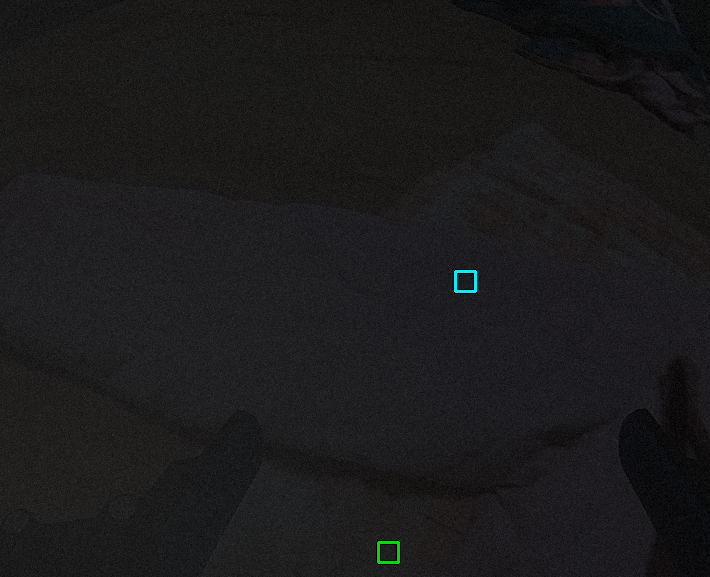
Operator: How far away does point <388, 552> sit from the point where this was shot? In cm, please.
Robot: 18.6 cm.
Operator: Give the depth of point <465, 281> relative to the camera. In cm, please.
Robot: 26.9 cm.
